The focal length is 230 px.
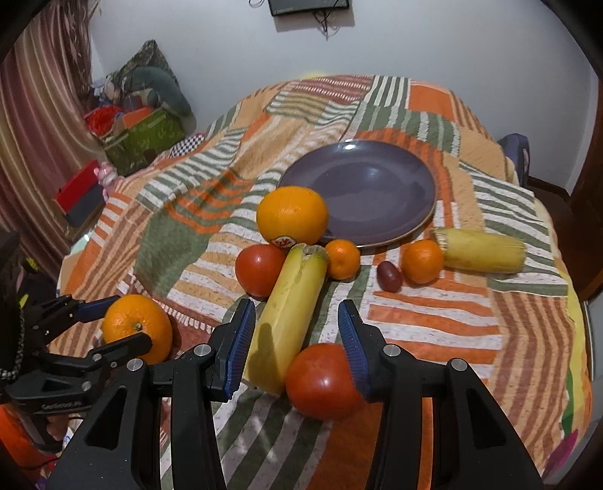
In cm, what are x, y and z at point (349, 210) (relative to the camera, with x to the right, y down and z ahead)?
(5.9, -4.2, 24.4)

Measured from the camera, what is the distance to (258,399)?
13.4cm

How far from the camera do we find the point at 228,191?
332 mm

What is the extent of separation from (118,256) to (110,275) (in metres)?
0.050

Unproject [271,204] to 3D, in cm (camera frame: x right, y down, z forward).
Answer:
(-1.9, -3.9, 19.5)

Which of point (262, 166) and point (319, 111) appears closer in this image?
point (262, 166)

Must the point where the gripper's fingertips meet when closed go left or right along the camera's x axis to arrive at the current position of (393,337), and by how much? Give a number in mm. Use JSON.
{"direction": "right", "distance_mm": 69}

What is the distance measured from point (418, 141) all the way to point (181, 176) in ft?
1.395

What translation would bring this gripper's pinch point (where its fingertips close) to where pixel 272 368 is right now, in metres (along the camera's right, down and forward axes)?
(-0.015, 0.034, -0.003)

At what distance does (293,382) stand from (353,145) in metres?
0.312

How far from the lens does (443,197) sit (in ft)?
0.769

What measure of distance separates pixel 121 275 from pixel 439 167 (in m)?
0.465

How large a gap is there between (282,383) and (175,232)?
232 millimetres

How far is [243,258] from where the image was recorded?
0.621 ft

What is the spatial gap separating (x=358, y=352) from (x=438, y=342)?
99mm

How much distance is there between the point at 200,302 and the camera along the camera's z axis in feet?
0.638

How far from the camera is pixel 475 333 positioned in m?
0.130

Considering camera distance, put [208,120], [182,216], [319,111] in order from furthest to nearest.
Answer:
[208,120] > [319,111] > [182,216]

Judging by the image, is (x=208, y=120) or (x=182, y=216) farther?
(x=208, y=120)

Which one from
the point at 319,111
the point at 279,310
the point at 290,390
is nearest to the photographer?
the point at 290,390

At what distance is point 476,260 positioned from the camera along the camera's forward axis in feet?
0.532

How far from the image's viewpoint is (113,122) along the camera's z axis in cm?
100.0

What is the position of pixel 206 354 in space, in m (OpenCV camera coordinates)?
(-0.032, 0.037, 0.073)

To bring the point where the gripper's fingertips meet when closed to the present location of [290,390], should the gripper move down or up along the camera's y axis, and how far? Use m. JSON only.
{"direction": "down", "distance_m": 0.045}

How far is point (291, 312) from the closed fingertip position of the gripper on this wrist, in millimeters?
17

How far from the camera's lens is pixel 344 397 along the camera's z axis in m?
0.105
